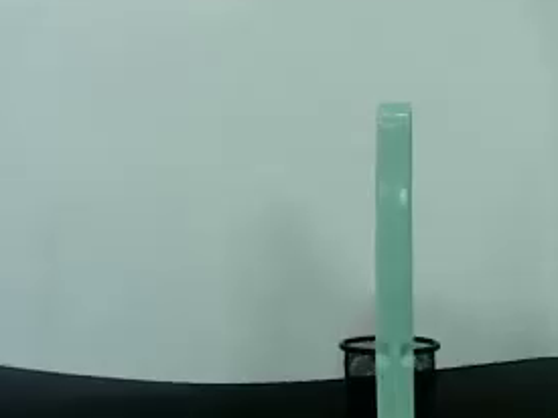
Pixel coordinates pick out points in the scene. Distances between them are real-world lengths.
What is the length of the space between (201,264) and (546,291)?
0.599 m

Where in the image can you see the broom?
(392, 350)

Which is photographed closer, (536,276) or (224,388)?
(224,388)

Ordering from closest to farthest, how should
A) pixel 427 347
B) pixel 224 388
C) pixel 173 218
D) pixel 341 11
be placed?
1. pixel 427 347
2. pixel 224 388
3. pixel 173 218
4. pixel 341 11

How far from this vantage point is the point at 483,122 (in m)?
0.684

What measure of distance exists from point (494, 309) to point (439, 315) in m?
0.107

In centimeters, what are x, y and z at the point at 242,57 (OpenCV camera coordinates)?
(-6.7, -23.7, 65.2)

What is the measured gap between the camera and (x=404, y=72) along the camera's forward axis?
2.228 feet

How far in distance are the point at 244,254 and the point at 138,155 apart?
0.715 ft

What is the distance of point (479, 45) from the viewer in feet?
2.315

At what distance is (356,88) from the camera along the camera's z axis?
26.20 inches

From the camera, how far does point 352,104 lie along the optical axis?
0.661m

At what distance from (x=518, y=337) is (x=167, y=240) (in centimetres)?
60.4

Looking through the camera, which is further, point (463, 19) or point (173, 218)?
point (463, 19)

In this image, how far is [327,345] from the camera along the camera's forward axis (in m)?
0.611

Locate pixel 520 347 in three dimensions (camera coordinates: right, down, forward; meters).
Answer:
(0.416, 0.247, 0.637)

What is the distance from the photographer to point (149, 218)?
0.608 m

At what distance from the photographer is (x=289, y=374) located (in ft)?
1.966
